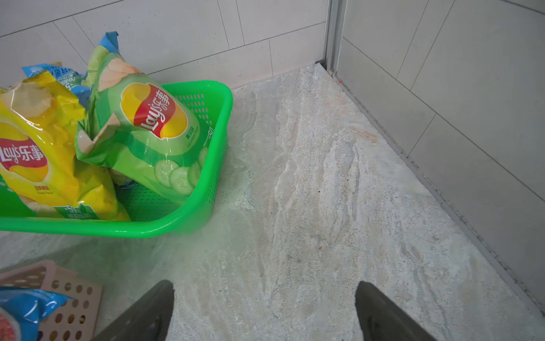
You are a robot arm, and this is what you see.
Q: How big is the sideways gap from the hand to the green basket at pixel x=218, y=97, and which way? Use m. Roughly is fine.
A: 0.09 meters to the left
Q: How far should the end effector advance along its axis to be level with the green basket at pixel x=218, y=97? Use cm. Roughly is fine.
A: 30 centimeters
